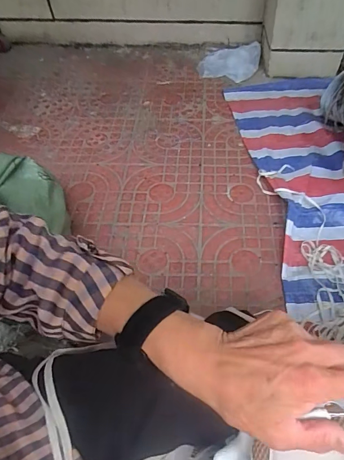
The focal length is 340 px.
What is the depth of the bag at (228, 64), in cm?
146.6
